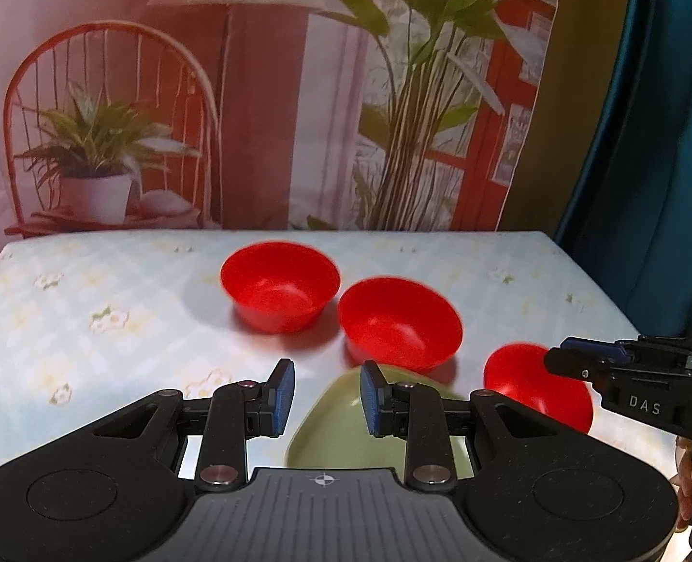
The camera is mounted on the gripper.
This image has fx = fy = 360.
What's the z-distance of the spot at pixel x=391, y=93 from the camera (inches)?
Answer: 18.9 in
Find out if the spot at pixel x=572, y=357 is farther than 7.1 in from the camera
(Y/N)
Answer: Y
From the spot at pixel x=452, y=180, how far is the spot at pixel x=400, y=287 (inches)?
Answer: 12.0 in
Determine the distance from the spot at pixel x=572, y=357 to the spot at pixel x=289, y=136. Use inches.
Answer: 18.1 in
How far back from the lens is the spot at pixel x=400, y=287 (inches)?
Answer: 14.4 in
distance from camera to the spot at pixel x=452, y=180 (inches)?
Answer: 22.8 in
